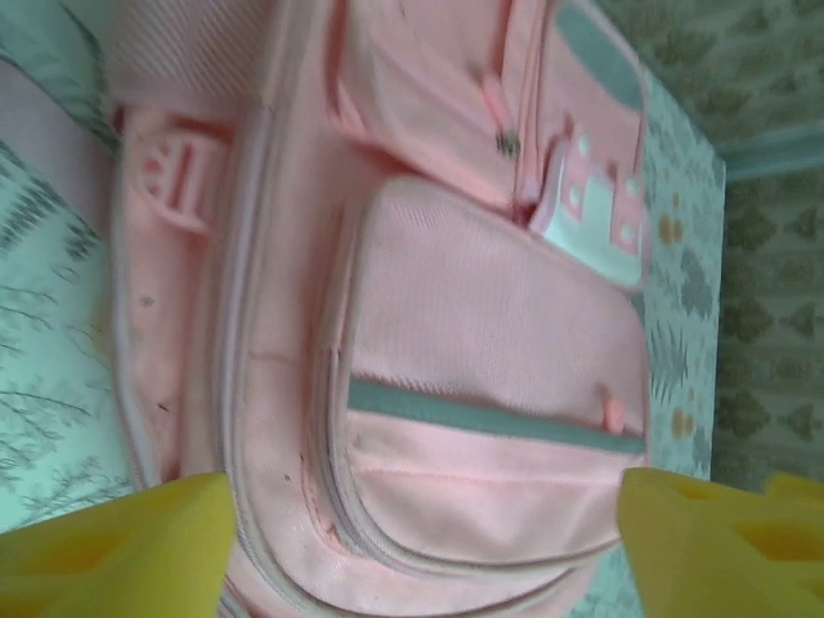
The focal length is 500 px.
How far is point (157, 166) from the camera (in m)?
0.173
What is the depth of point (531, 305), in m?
0.240
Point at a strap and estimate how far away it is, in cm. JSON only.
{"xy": [46, 138], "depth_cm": 19.3}
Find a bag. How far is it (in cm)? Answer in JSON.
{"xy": [381, 243], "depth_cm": 18.2}
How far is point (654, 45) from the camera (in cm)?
58.7
